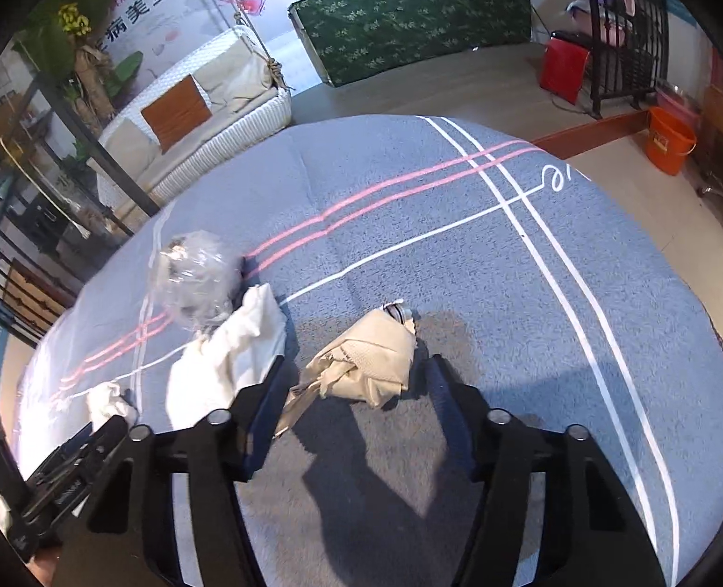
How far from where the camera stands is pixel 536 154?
0.15 metres

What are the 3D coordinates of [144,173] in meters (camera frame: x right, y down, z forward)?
(-1.182, -0.652, 1.134)

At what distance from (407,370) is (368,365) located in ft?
0.05

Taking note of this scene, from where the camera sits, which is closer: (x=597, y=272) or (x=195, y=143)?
(x=597, y=272)

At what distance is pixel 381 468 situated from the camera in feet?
0.33

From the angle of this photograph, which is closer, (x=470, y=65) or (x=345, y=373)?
(x=345, y=373)

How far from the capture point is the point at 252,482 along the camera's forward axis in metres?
0.11

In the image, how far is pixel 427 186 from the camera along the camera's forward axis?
0.16 metres

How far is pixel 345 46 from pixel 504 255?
2029mm

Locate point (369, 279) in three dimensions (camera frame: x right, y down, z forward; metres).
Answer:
(0.004, -0.007, 0.147)

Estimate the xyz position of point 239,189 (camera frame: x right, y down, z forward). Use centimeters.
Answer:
(-11.6, -9.8, 24.3)

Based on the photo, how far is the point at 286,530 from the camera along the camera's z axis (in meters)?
0.10

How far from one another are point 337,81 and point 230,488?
2140mm

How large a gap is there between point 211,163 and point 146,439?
1233 mm

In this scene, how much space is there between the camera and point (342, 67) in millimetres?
1494

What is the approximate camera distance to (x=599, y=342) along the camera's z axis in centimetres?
9.1

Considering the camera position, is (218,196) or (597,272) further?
(218,196)

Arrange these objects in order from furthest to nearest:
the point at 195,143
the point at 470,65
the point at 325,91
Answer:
1. the point at 325,91
2. the point at 470,65
3. the point at 195,143

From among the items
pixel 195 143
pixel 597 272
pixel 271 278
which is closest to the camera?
pixel 597 272

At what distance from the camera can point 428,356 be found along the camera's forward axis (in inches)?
4.67

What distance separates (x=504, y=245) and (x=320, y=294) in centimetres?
9.9

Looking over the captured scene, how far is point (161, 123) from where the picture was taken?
1083 mm

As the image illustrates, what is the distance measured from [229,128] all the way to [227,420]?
1192mm
